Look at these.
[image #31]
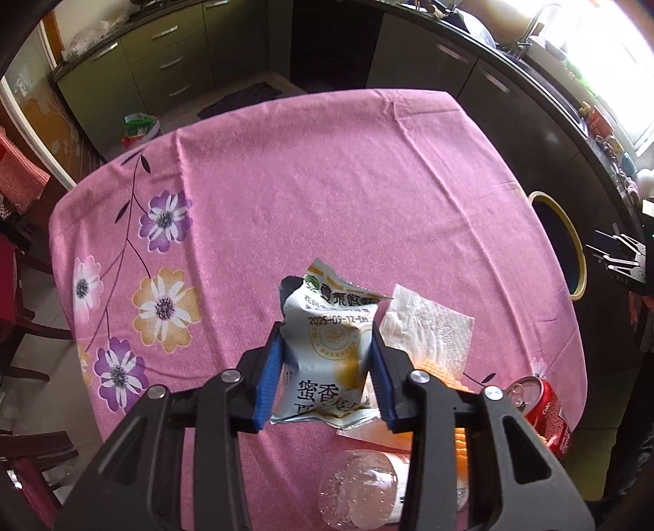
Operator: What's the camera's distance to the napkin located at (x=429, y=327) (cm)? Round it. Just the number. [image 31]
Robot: 20
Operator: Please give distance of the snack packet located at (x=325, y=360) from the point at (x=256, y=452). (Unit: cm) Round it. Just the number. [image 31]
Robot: 13
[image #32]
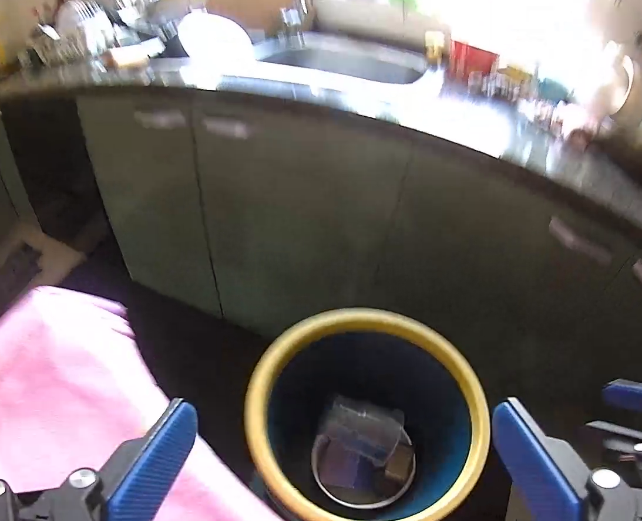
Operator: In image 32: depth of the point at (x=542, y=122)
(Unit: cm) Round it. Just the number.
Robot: 60
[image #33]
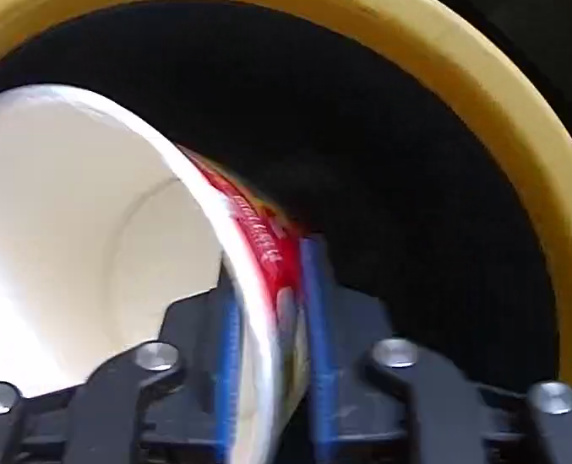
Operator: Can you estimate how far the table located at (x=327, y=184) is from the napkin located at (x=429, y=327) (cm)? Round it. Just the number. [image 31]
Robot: 16
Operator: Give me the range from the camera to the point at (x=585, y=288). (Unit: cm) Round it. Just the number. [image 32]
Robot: 51
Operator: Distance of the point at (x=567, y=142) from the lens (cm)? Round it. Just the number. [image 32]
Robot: 56
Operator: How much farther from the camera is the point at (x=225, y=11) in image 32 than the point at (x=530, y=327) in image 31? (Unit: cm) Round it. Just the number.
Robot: 70
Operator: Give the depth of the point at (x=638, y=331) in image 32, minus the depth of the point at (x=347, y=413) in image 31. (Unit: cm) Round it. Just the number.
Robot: 40
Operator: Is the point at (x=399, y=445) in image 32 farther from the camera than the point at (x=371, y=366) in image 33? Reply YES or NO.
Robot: YES.
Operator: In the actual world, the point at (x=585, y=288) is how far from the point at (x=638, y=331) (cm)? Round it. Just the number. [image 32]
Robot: 18
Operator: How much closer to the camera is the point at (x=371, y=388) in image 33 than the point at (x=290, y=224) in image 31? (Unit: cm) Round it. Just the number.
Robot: 14
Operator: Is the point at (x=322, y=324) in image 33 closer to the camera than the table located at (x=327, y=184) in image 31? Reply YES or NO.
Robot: YES.
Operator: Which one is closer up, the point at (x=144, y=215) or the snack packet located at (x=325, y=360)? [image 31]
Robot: snack packet located at (x=325, y=360)
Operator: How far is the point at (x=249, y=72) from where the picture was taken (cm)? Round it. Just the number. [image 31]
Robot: 126
